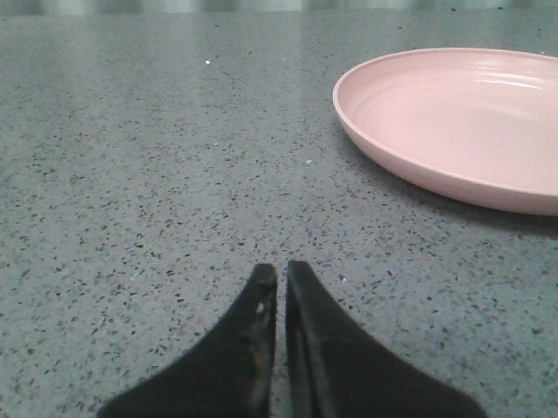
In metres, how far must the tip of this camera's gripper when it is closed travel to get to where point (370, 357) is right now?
0.052

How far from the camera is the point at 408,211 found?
0.217 metres

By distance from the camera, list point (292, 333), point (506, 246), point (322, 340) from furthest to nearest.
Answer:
point (506, 246) > point (292, 333) > point (322, 340)

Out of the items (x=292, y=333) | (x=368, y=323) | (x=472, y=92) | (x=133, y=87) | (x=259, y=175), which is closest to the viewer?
(x=292, y=333)

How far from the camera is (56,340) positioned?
0.510 feet

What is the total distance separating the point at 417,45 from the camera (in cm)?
45.7

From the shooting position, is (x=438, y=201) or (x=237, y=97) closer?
(x=438, y=201)

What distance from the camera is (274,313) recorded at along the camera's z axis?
8.9 centimetres

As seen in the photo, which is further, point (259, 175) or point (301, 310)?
point (259, 175)

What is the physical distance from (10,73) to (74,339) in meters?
0.327

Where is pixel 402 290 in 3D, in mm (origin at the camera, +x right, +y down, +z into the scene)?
(49, 40, 174)

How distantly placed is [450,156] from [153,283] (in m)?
0.183

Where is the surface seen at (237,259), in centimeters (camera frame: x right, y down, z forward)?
(-1.8, 3.0, 18.9)

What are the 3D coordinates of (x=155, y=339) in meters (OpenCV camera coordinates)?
(-0.045, 0.053, 0.155)

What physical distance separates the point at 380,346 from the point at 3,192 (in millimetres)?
230

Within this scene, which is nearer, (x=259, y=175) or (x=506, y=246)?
(x=506, y=246)

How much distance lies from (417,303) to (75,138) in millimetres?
233

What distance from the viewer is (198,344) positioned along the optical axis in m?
0.073

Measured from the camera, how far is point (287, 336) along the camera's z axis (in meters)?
0.106

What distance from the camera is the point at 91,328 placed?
0.523 feet

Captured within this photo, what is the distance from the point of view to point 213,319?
0.163 meters

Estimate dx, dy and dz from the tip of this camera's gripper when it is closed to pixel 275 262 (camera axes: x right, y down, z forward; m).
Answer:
(-0.001, -0.002, 0.070)

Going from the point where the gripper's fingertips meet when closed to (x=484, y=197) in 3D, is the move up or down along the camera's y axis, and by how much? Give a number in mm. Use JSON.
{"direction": "up", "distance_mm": 30}

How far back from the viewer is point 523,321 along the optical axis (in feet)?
0.528

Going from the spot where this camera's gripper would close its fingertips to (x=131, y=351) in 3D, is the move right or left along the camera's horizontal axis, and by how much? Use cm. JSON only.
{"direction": "left", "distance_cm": 5.1}

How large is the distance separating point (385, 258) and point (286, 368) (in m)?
0.068

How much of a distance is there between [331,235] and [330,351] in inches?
5.26
